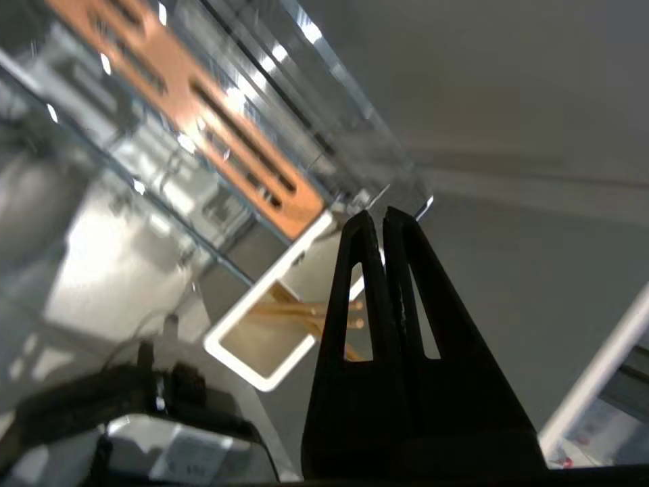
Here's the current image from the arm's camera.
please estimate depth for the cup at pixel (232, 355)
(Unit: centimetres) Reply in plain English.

From the viewpoint of this photo, the cup at pixel (232, 355) is 36.1 cm away.

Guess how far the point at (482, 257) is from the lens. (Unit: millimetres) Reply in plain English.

The point at (482, 257) sits 365 mm from the camera.

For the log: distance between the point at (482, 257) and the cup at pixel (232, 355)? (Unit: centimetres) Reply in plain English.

The point at (482, 257) and the cup at pixel (232, 355) sit about 22.2 cm from each other.

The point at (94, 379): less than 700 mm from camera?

no

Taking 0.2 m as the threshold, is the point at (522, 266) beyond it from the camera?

yes

